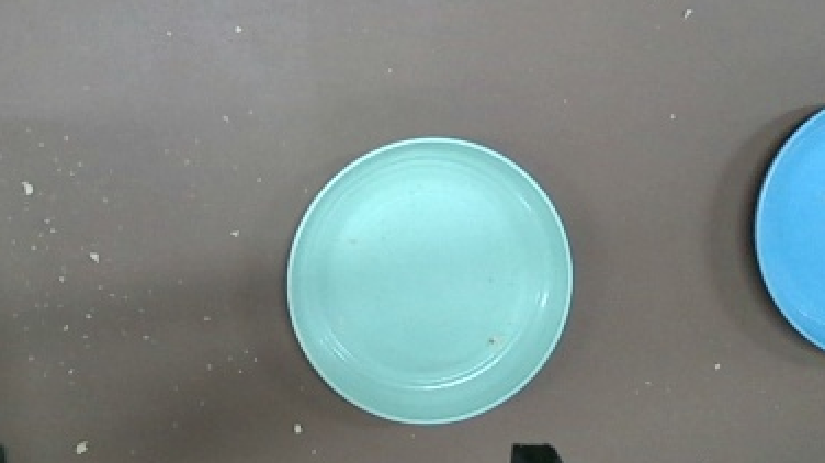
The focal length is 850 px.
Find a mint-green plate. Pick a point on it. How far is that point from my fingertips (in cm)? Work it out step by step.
Where the fingertips would meet: at (262, 462), depth ≈ 16.4 cm
Mint-green plate: at (428, 290), depth ≈ 60.2 cm
Forward = object depth - fingertip depth = 60.2 - 16.4 = 43.8 cm
Right of the fingertips ≈ 9.0 cm
Down from the fingertips ≈ 4.4 cm
Distance = √(forward² + right² + down²) = √(43.8² + 9.0² + 4.4²) = 44.9 cm
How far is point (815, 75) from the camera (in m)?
0.622
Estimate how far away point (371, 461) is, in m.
0.608
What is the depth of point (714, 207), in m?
0.620
